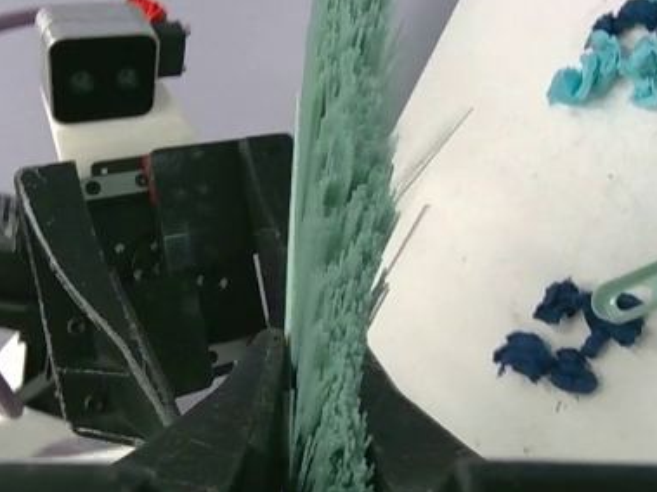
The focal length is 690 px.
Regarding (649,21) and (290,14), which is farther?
(290,14)

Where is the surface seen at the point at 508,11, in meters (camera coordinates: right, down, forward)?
(0.172, -0.224, 0.656)

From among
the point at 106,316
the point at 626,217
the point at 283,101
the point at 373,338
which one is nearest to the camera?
the point at 106,316

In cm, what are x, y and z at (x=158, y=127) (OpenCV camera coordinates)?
(-7.2, -5.0, 29.2)

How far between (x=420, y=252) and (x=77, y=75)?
0.46 meters

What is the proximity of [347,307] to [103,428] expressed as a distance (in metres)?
0.17

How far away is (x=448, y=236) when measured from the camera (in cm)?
64.5

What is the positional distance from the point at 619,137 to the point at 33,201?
0.43m

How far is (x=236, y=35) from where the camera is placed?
0.70 m

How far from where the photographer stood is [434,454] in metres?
0.08

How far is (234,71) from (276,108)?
0.06 m

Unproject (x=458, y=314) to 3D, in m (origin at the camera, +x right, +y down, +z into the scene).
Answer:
(0.115, 0.061, 0.606)

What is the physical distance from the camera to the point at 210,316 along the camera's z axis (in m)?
0.28

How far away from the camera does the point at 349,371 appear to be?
0.350 ft

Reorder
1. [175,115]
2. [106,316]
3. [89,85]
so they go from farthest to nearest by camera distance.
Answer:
[175,115], [89,85], [106,316]

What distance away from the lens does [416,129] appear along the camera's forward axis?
72.9cm

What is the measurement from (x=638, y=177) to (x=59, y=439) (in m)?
0.43

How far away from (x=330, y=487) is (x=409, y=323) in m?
0.57

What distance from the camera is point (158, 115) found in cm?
29.2

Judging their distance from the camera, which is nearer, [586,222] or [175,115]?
[175,115]

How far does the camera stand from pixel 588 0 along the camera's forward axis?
22.65 inches

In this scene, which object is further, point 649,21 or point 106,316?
point 649,21

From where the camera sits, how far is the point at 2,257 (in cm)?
31.5
